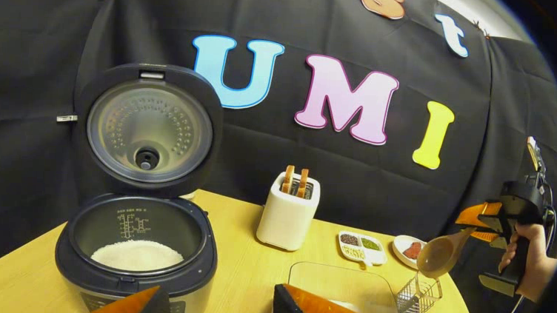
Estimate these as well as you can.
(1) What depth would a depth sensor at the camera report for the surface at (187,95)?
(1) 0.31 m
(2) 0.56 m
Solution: 1
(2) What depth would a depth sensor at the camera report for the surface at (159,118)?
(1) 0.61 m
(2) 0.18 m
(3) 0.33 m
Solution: 3
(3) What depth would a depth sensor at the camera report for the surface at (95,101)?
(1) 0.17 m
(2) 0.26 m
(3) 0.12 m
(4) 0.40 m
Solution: 2
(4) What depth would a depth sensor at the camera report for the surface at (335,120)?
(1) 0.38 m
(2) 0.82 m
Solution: 2
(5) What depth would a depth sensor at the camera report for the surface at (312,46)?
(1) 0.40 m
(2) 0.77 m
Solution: 2
